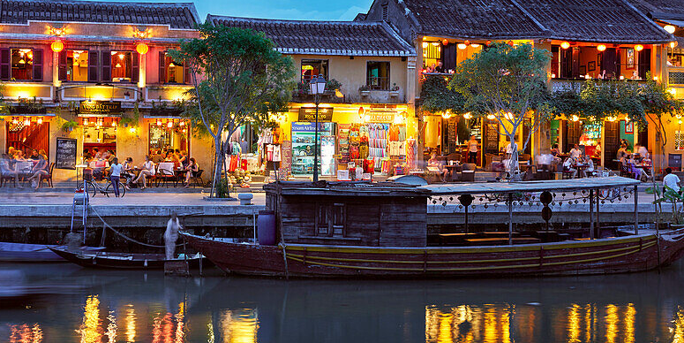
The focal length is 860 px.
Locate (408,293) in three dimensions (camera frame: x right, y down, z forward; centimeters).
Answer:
(141, 260, 1862)

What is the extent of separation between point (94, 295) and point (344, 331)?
560cm

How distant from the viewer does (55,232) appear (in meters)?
22.0

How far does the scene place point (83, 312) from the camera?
1595 cm

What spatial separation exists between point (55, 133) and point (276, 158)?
8.46m

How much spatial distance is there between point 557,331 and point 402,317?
2797mm

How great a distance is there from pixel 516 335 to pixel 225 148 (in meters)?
14.1

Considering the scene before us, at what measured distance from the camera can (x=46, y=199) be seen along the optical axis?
2486 cm

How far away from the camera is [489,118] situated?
3630 cm

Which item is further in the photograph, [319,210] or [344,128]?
[344,128]

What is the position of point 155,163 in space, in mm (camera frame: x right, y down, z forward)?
(-6802, -273, 31194)

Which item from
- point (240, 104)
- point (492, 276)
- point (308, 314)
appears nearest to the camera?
point (308, 314)

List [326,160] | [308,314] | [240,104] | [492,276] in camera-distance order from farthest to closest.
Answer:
[326,160] → [240,104] → [492,276] → [308,314]

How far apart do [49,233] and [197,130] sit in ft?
31.3

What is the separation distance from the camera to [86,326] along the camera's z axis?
14.8 m

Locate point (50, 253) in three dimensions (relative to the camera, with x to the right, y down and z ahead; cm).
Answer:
(-697, 196, 2032)

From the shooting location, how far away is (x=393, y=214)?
1929 cm

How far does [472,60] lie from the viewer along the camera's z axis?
31239 mm

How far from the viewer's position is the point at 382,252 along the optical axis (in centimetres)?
1924

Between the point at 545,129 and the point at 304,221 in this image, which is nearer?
the point at 304,221

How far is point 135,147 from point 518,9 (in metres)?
18.2

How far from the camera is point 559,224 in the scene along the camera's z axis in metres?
24.7

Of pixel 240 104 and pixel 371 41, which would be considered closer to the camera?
pixel 240 104
